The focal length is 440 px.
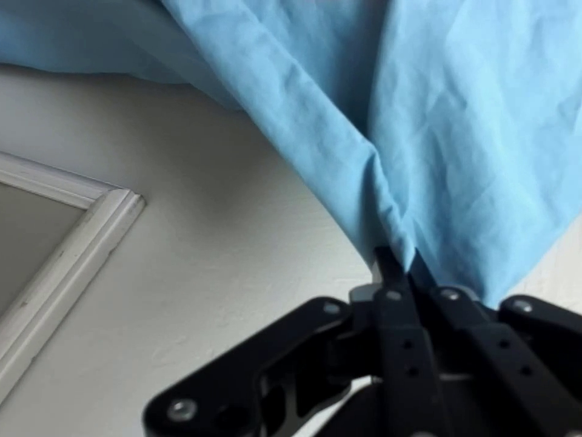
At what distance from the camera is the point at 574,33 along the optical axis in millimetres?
172

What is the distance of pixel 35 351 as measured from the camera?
30.3cm

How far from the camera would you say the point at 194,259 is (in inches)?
13.28

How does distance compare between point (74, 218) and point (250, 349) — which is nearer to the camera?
point (250, 349)

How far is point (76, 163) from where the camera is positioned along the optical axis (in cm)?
40.2

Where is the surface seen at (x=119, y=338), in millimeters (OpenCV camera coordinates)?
(-115, 82, 309)

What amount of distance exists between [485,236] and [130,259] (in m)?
0.27

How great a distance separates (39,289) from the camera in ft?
1.02

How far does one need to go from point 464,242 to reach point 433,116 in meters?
0.05

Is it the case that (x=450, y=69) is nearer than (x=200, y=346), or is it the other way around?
(x=450, y=69)

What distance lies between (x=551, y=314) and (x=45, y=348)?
313 mm

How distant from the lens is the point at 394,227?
0.15 m

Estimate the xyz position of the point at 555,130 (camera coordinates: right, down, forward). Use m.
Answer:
(0.104, -0.034, 0.169)

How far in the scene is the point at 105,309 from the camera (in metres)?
0.32

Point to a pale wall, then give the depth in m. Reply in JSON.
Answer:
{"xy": [213, 254], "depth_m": 0.338}

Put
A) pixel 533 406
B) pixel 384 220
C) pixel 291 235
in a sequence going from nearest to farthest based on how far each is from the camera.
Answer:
1. pixel 533 406
2. pixel 384 220
3. pixel 291 235

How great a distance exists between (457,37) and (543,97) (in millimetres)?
42

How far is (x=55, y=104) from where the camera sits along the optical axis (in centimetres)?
44.7
